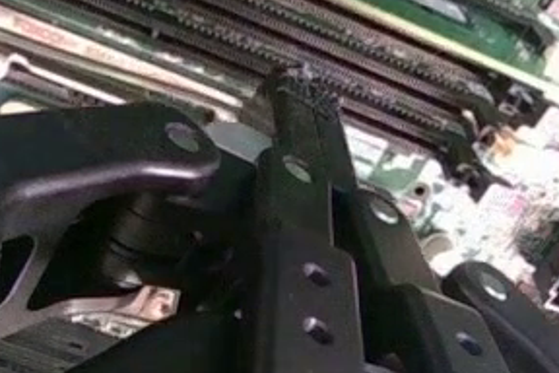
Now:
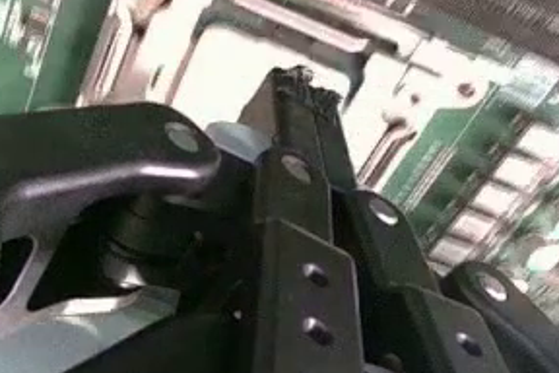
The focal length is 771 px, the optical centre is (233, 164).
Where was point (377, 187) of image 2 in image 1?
hidden
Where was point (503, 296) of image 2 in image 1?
on the gripper
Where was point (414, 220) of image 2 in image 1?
hidden
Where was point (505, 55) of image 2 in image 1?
hidden
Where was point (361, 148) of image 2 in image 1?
hidden
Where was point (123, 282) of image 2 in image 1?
on the gripper
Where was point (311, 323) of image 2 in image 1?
on the gripper
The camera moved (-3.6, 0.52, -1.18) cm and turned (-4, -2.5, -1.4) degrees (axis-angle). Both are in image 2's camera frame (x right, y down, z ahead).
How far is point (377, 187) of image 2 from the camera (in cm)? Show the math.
Same point in image 1: hidden, so can't triangulate
Estimated depth: about 20.6 cm
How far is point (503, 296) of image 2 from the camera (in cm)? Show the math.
Same point in image 1: it moves with the camera, so can't triangulate
Estimated depth: about 11.7 cm
